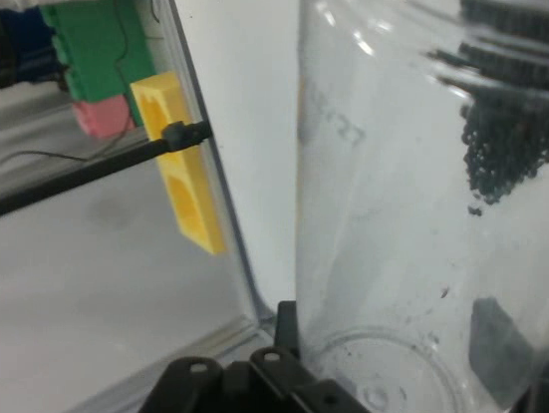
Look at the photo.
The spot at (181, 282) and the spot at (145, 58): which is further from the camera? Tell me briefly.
I'd go with the spot at (145, 58).

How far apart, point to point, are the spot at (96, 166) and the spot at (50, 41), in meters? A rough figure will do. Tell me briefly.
Estimated: 1.7 m.

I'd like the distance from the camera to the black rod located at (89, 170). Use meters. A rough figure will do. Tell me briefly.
I'd say 0.8 m.

